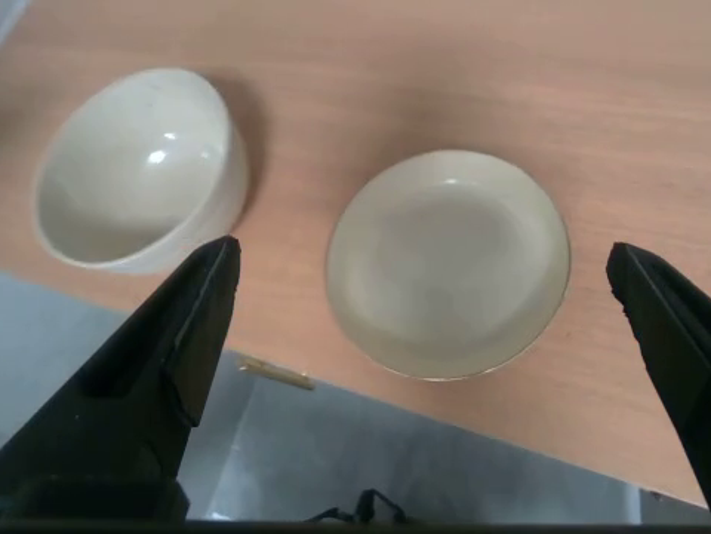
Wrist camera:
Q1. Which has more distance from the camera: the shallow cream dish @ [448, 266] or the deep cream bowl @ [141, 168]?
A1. deep cream bowl

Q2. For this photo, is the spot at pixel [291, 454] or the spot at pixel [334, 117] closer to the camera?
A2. spot at pixel [334, 117]

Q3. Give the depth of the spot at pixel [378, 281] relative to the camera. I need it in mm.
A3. 319

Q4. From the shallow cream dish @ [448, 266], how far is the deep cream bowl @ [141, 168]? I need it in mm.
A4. 257

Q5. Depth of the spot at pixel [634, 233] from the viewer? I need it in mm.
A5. 285

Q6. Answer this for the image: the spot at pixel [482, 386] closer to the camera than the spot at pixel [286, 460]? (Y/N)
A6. Y

